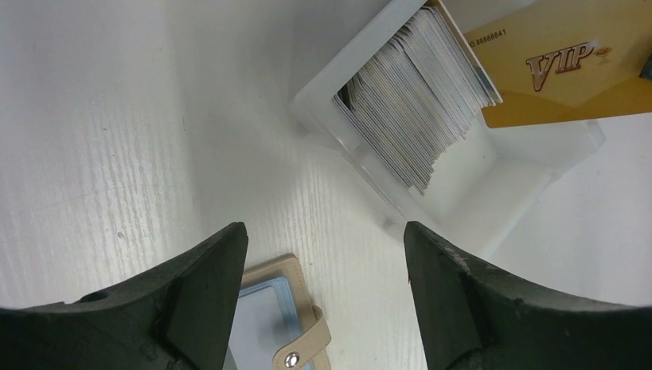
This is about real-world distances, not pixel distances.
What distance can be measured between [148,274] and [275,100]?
0.453ft

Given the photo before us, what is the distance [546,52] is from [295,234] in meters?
0.165

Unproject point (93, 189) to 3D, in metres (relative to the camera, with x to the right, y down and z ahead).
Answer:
(-0.123, 0.002, 0.182)

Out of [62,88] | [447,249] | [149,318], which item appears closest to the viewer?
[149,318]

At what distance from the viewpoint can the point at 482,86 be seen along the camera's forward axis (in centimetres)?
15.6

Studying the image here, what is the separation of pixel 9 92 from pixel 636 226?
51.1cm

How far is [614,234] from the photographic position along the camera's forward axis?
1.103 feet

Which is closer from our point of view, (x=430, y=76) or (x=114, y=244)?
(x=430, y=76)

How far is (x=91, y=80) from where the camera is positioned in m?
0.174

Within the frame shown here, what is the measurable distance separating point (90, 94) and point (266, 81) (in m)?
0.090

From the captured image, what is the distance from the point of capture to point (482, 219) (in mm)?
247

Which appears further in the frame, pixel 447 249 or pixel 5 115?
pixel 5 115

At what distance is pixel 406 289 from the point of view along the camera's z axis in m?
0.263

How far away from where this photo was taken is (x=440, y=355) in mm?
102

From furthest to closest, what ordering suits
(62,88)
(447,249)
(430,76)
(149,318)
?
(62,88), (430,76), (447,249), (149,318)

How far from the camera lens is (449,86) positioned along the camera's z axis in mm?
152

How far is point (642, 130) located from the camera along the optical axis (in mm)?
322

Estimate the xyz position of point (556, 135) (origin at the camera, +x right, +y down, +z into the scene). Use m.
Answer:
(0.141, -0.030, 0.207)

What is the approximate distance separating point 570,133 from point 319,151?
14.9 cm

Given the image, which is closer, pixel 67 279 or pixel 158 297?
pixel 158 297

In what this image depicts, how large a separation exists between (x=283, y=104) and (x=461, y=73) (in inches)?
4.02

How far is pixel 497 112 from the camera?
17.5 cm

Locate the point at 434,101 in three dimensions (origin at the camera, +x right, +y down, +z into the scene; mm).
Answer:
(48, -37, 151)
